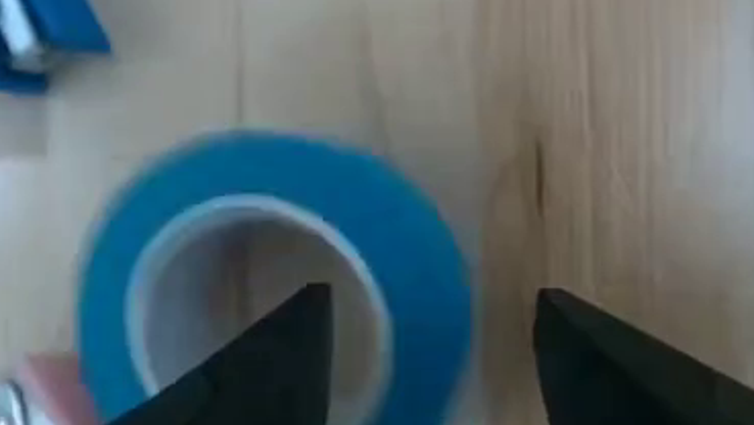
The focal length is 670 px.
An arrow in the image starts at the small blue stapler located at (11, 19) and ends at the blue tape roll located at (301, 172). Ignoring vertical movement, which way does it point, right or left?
Right
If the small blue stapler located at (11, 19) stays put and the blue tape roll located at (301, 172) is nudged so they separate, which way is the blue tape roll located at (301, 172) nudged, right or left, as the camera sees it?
Right
